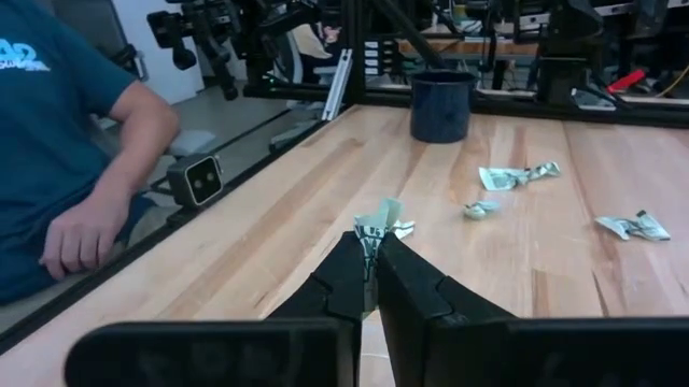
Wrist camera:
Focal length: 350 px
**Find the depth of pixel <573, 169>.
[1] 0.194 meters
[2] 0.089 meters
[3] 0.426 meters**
3

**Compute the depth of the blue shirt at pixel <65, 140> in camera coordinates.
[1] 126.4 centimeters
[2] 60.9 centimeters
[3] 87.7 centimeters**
2

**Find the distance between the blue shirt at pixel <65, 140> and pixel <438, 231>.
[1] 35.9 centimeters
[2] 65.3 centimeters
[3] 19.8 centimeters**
2

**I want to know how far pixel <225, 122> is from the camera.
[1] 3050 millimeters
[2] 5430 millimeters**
1

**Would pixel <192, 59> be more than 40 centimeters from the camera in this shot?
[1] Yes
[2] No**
1

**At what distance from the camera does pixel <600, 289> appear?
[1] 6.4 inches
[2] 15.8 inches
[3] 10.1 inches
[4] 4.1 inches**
3

